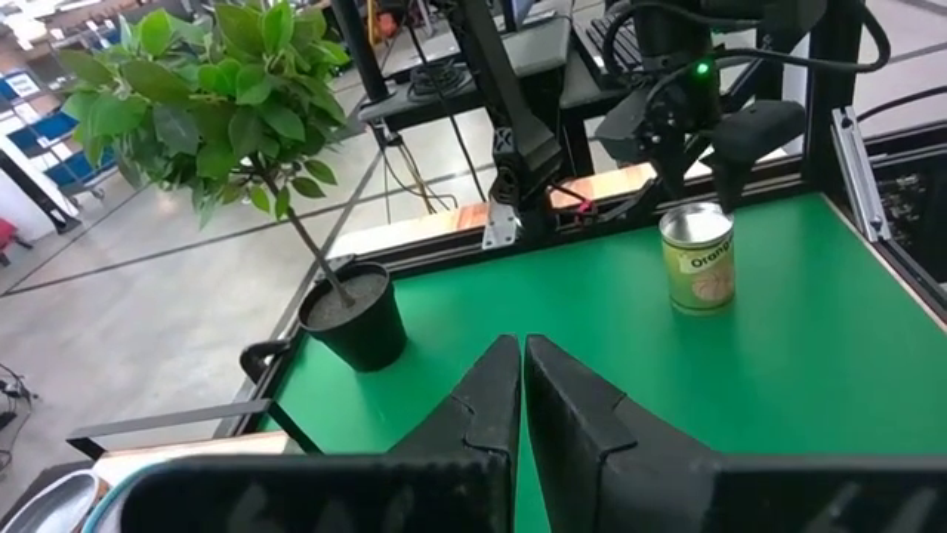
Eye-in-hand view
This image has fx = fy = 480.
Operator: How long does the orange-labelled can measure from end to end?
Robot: 11.5 cm.
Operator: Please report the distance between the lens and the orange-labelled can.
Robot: 47.1 cm.
